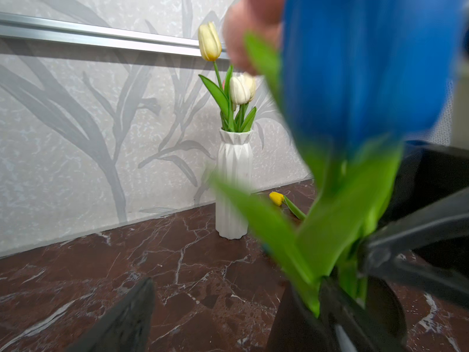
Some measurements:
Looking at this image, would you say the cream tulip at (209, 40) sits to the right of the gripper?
No
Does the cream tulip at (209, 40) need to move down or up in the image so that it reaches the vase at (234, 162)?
down
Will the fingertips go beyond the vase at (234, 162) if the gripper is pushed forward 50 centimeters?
Yes
